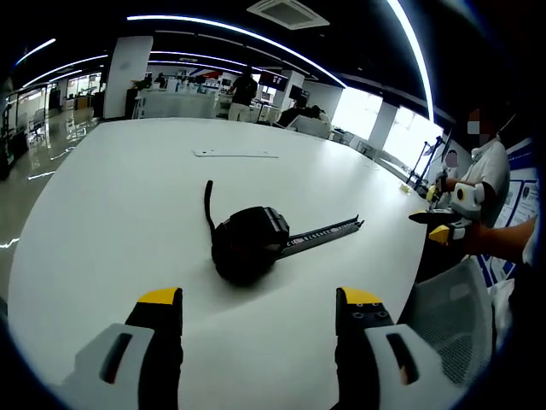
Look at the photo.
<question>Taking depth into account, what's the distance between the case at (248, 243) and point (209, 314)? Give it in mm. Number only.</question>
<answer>90</answer>
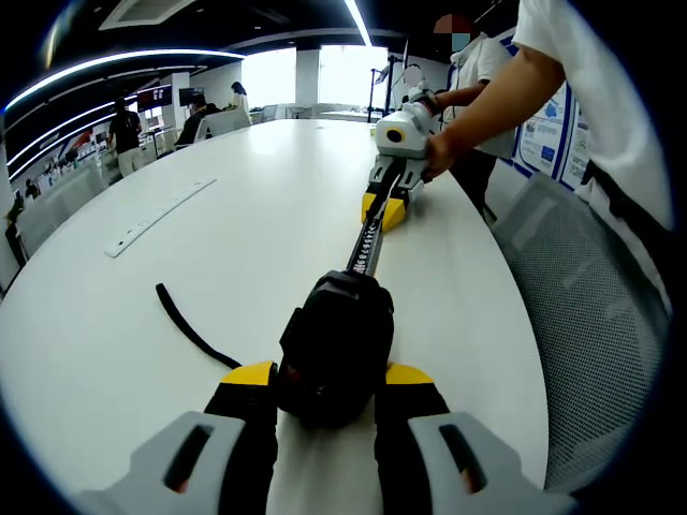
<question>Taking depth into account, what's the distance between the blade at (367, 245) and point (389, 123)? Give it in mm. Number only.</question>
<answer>178</answer>
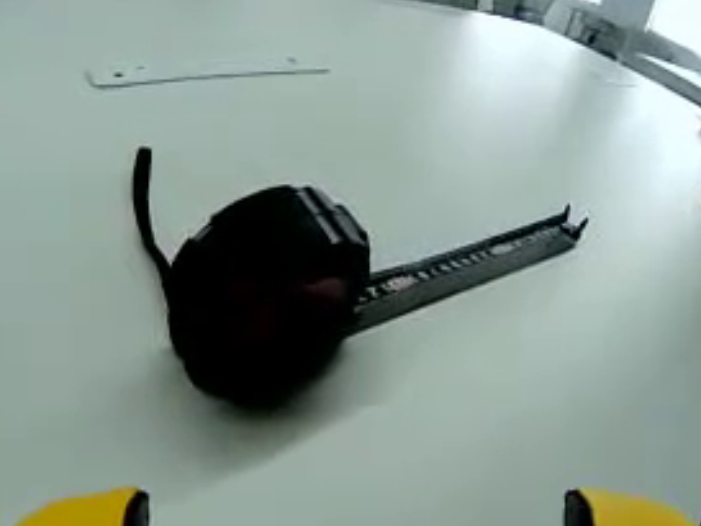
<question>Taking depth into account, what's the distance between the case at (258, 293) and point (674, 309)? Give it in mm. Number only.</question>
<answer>357</answer>
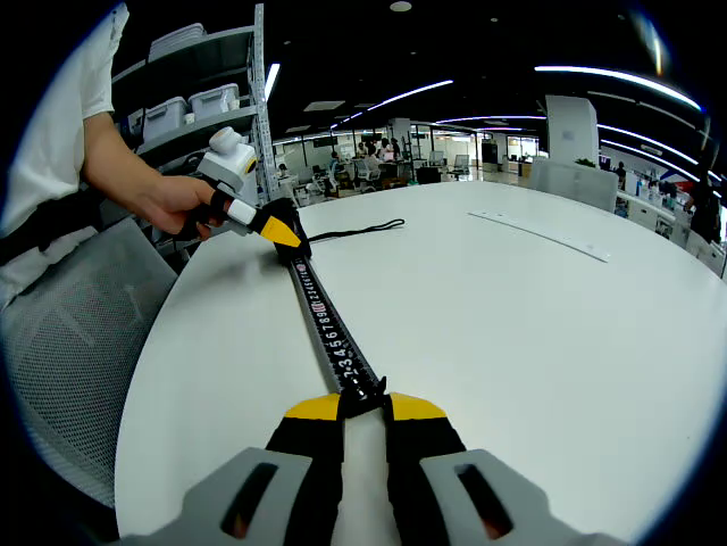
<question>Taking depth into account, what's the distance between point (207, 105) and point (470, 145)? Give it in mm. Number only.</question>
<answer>6351</answer>
